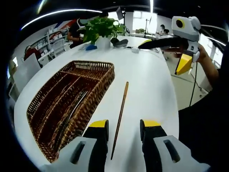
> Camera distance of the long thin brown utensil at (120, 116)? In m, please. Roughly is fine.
Estimated at 0.18m.
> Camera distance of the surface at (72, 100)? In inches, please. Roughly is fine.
8in from the camera.
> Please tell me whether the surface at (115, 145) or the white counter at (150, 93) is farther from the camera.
The white counter at (150, 93), I'd say.
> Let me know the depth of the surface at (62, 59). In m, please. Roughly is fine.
Depth: 0.52m.
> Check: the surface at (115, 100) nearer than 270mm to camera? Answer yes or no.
yes
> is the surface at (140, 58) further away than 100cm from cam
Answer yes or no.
no
